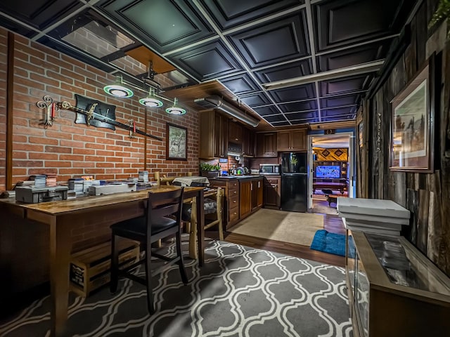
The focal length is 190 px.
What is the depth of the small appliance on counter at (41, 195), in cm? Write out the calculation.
Opposite edges: (15, 195), (67, 194)
Real size: about 37.3 cm
Size in the image = sqrt((67 - 15)^2 + (195 - 194)^2) = 52 px
Distance from the camera = focal length * real size / size in the image = 190 * 37.3 / 52 = 136.3 cm
